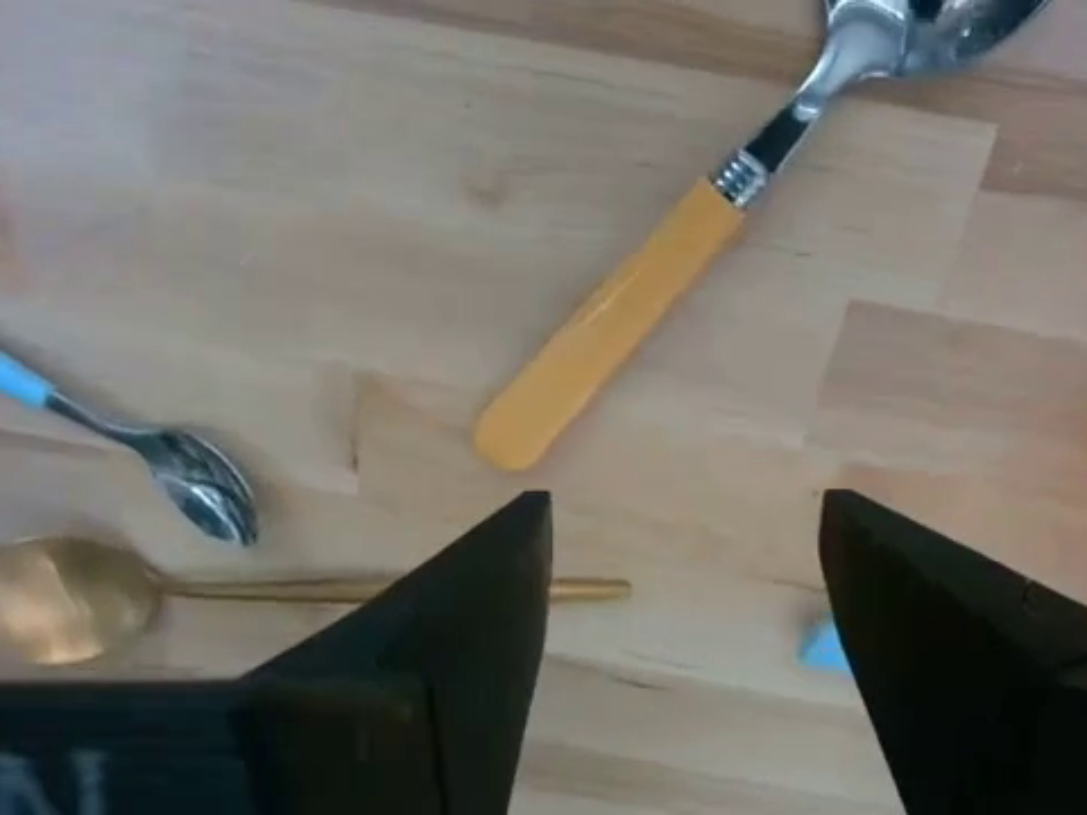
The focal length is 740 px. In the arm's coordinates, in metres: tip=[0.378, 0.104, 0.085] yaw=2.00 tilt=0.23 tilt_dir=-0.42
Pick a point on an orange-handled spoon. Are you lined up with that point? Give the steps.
Orange-handled spoon: pixel (662, 297)
Spot straight below the gripper: (736, 314)
Error right in the picture ≈ -0.017 m
Error up in the picture ≈ 0.007 m
Picture right, in the arm's axes = (cos(yaw), sin(yaw)) = (cos(2.00), sin(2.00)) = (-0.416, 0.909)
Picture up, in the arm's axes = (-sin(yaw), cos(yaw)) = (-0.909, -0.416)
Move = error right × picture right + error up × picture up = -0.017 × (-0.416, 0.909) + 0.007 × (-0.909, -0.416) = (0.001, -0.018) m
New position = tip + move = (0.378, 0.104) + (0.001, -0.018) = (0.379, 0.086) m
Distance to move = √(0.001² + (-0.018)²) = 0.018 m
Lined up (within 0.02 m)? 0.018 < 0.02, so yes
